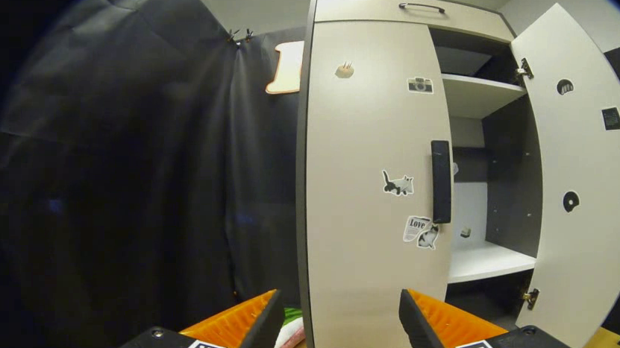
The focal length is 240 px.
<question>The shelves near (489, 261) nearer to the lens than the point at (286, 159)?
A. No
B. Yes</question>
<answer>B</answer>
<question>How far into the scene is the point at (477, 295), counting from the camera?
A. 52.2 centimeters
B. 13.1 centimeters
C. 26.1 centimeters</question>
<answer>A</answer>
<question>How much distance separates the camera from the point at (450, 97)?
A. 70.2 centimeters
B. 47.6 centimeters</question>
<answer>B</answer>
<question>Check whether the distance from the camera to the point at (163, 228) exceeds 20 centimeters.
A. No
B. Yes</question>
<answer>B</answer>
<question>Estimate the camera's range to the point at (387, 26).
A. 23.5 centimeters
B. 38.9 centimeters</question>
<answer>B</answer>
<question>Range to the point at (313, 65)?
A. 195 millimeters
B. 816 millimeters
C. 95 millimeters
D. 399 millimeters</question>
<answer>D</answer>
